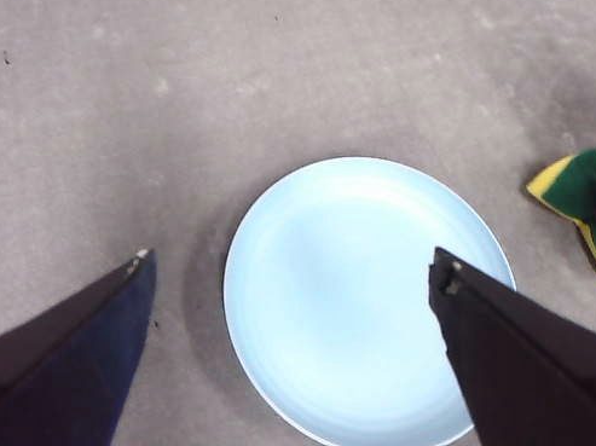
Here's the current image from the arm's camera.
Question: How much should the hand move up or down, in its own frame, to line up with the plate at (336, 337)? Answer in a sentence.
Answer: You need 173mm down.

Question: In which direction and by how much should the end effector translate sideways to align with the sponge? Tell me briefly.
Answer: Probably 222mm to the right.

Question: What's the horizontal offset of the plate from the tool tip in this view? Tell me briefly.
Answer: Approximately 29mm to the right.

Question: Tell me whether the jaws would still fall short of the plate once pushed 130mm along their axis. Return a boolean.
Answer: True

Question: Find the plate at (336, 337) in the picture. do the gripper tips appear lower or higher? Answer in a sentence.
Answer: In the picture, the gripper tips appear higher than the plate at (336, 337).

